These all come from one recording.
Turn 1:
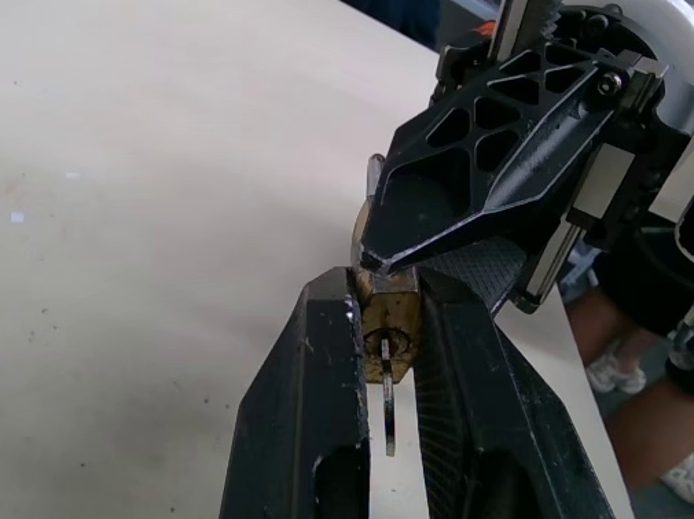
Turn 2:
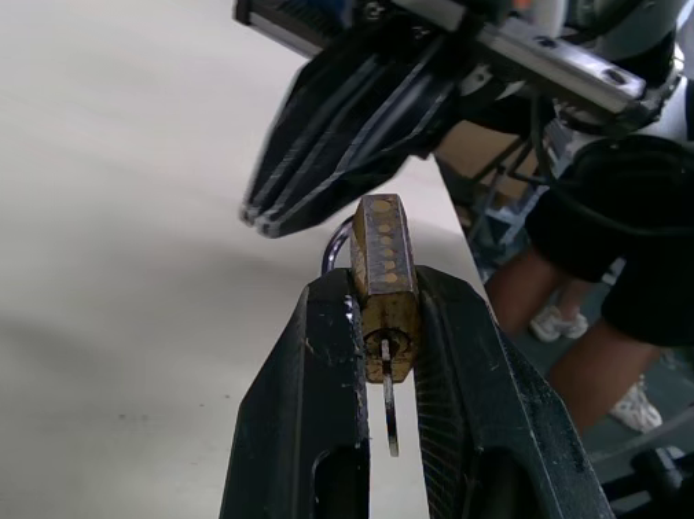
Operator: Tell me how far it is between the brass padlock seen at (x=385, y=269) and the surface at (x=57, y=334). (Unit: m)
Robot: 0.150 m
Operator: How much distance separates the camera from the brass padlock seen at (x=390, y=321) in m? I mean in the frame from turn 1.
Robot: 0.090 m
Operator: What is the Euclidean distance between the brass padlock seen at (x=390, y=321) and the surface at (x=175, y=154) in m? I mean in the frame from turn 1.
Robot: 0.203 m
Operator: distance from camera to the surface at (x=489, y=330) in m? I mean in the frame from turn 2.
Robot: 0.076 m
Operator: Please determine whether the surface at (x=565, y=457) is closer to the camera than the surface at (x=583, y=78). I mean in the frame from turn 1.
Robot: Yes
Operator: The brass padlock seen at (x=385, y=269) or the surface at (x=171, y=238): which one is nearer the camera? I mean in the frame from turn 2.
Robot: The brass padlock seen at (x=385, y=269)
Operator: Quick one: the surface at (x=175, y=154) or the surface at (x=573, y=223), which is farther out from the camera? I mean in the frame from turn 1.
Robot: The surface at (x=175, y=154)
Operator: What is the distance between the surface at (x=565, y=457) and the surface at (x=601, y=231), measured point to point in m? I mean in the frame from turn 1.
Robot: 0.082 m
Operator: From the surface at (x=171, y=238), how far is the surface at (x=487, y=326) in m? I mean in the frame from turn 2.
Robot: 0.203 m
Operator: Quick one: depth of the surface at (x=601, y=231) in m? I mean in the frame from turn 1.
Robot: 0.131 m
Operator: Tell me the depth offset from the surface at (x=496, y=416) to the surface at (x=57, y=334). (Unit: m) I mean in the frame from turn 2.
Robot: 0.129 m
